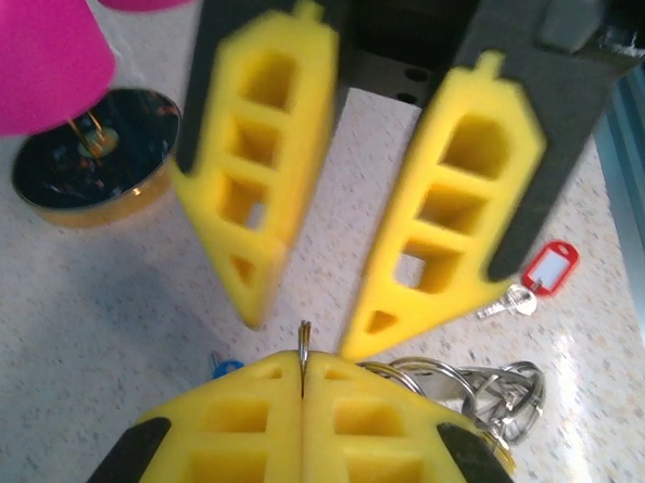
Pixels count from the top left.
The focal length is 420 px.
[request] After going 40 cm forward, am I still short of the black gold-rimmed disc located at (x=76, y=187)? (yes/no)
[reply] No
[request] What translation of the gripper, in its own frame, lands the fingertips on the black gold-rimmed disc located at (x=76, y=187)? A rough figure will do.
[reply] Left: 19 cm; down: 6 cm; forward: 25 cm
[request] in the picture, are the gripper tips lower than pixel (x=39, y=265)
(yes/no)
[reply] Yes
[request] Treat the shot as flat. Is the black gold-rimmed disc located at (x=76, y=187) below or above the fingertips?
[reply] Above
